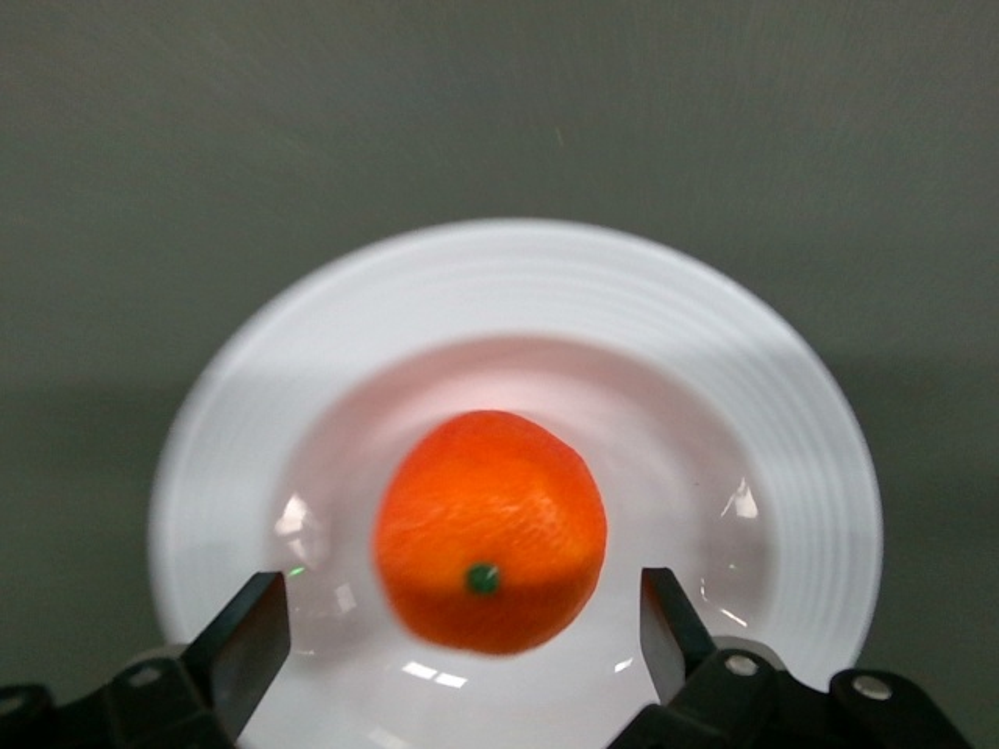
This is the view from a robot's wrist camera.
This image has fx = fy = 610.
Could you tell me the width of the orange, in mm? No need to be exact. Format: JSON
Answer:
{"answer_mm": 61}
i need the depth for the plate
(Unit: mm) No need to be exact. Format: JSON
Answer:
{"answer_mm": 193}
